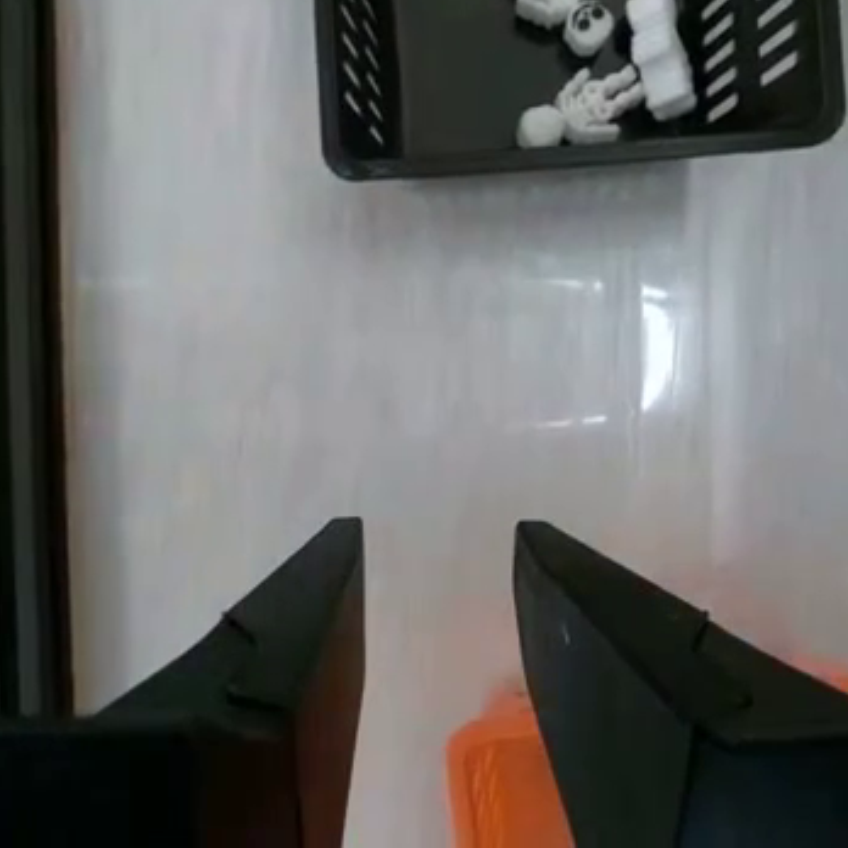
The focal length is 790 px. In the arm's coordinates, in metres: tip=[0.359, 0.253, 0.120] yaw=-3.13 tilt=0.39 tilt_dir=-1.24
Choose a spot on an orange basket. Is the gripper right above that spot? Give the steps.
Orange basket: pixel (505, 807)
Spot straight below the gripper: (460, 492)
Offset right in the picture ≈ 0.013 m
Offset up in the picture ≈ -0.089 m
Picture right, in the arm's axes = (cos(yaw), sin(yaw)) = (cos(-3.13), sin(-3.13)) = (-1.000, -0.012)
Picture up, in the arm's axes = (-sin(yaw), cos(yaw)) = (0.012, -1.000)
Move = offset right × picture right + offset up × picture up = 0.013 × (-1.000, -0.012) + (-0.089) × (0.012, -1.000) = (-0.014, 0.089) m
New position = tip + move = (0.359, 0.253) + (-0.014, 0.089) = (0.345, 0.342) m
Length of the move = √((-0.014)² + 0.089²) = 0.090 m
Lined up (within 0.02 m)? 0.090 ≥ 0.02, so no
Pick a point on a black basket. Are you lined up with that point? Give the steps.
Black basket: pixel (437, 67)
Spot straight below the gripper: (460, 492)
Offset right in the picture ≈ -0.005 m
Offset up in the picture ≈ 0.122 m
Picture right, in the arm's axes = (cos(yaw), sin(yaw)) = (cos(-3.13), sin(-3.13)) = (-1.000, -0.012)
Picture up, in the arm's axes = (-sin(yaw), cos(yaw)) = (0.012, -1.000)
Move = offset right × picture right + offset up × picture up = -0.005 × (-1.000, -0.012) + 0.122 × (0.012, -1.000) = (0.006, -0.122) m
New position = tip + move = (0.359, 0.253) + (0.006, -0.122) = (0.365, 0.131) m
Length of the move = √(0.006² + (-0.122)²) = 0.122 m
Lined up (within 0.02 m)? 0.122 ≥ 0.02, so no
